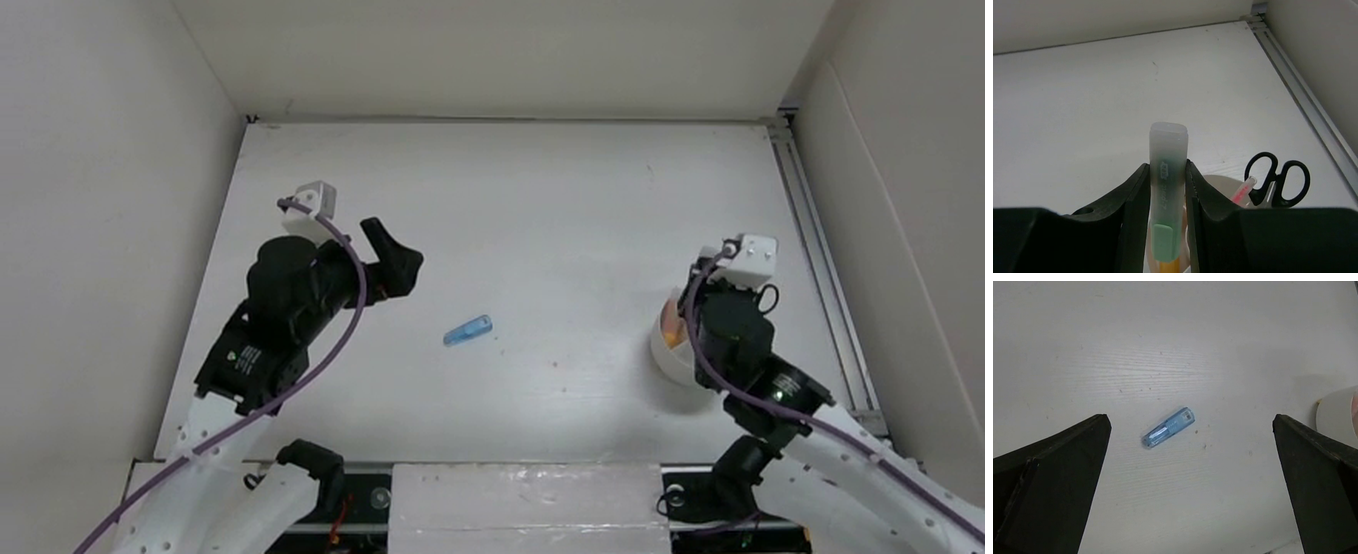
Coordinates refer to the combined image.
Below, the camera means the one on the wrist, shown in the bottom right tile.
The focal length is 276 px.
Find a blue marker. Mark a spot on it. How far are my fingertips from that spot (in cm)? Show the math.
Where the fingertips would meet: at (1191, 419), depth ≈ 14.9 cm
Blue marker: at (1168, 427), depth ≈ 39.6 cm
Forward = object depth − fingertip depth = 39.6 − 14.9 = 24.7 cm
Right of the fingertips ≈ -4.3 cm
Down from the fingertips ≈ 3.8 cm
Distance = √(forward² + right² + down²) = √(24.7² + (-4.3)² + 3.8²) = 25.4 cm
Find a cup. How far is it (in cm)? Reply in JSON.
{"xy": [1345, 418], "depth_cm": 48.2}
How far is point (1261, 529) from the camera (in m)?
0.45
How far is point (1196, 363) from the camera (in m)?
0.46
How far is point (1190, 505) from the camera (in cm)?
39.9
